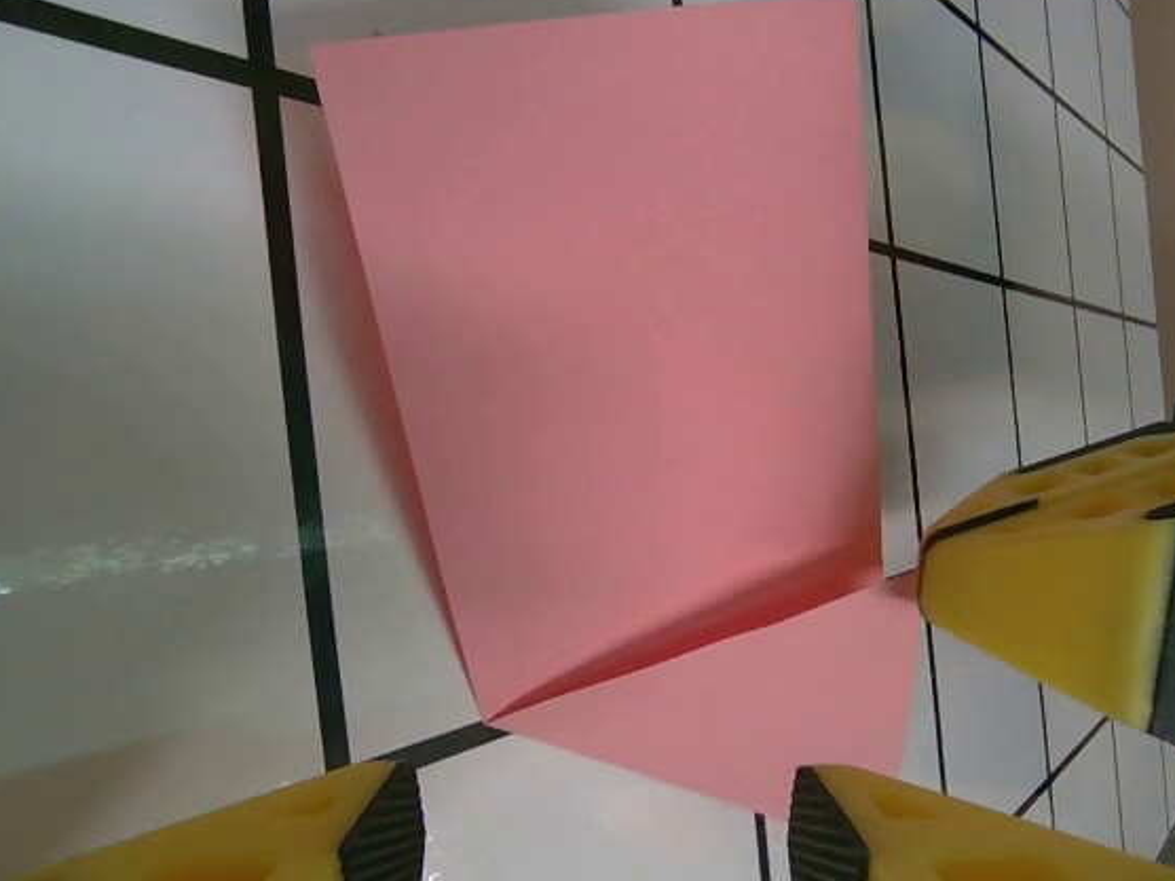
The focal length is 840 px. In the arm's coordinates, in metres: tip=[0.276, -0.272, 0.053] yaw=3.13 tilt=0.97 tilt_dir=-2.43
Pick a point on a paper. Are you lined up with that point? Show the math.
Paper: at (609, 208)
Going straight down, the gripper lands at: (386, 751)
Offset right in the image ≈ 0.023 m
Offset up in the image ≈ 0.084 m
Image right, in the arm's axes = (cos(yaw), sin(yaw)) = (cos(3.13), sin(3.13)) = (-1.000, 0.012)
Image up, in the arm's axes = (-sin(yaw), cos(yaw)) = (-0.012, -1.000)
Move = offset right × image right + offset up × image up = 0.023 × (-1.000, 0.012) + 0.084 × (-0.012, -1.000) = (-0.024, -0.084) m
Target = tip + move = (0.276, -0.272) + (-0.024, -0.084) = (0.252, -0.356) m
Length of the move = √((-0.024)² + (-0.084)²) = 0.087 m
Lined up (within 0.02 m)? 0.087 ≥ 0.02, so no
